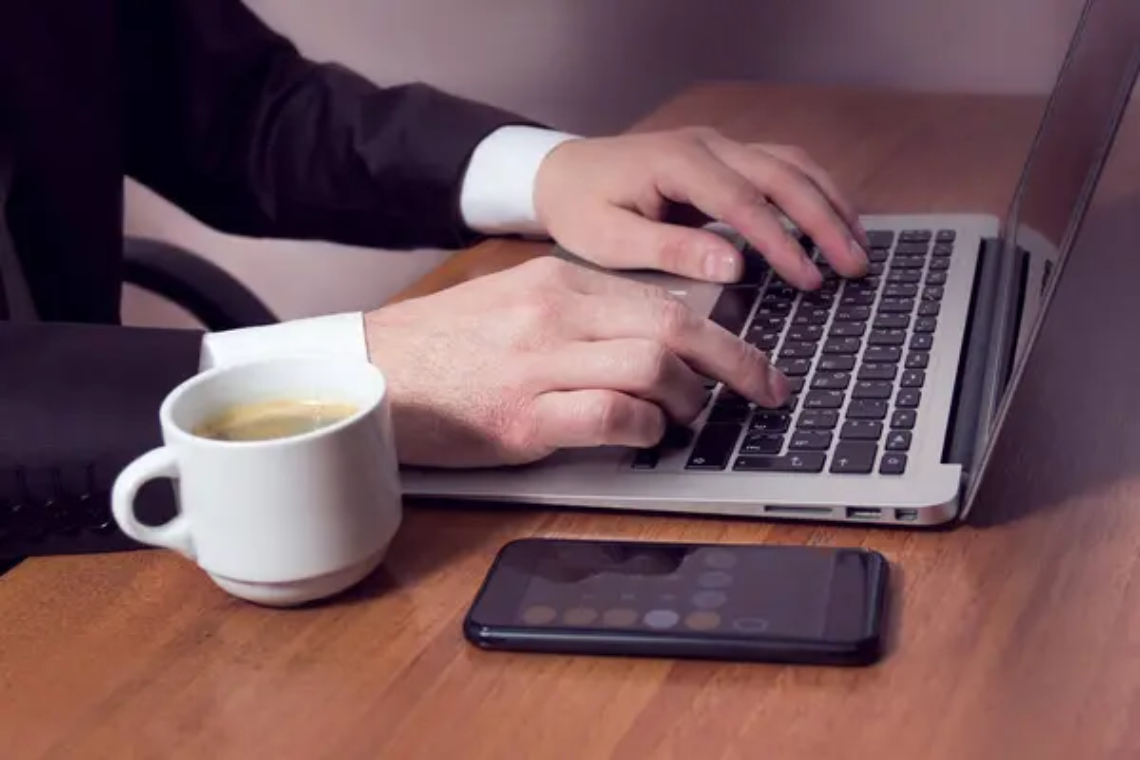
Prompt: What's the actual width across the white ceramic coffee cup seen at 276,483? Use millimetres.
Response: 96mm.

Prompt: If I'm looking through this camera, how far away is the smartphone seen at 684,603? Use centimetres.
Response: 75.2cm.

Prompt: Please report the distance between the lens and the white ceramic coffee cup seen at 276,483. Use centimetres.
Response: 74.9cm.

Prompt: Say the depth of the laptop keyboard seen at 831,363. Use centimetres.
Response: 90.1cm.

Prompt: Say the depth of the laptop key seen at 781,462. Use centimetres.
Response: 81.7cm.

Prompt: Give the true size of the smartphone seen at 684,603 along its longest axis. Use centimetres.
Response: 13.5cm.

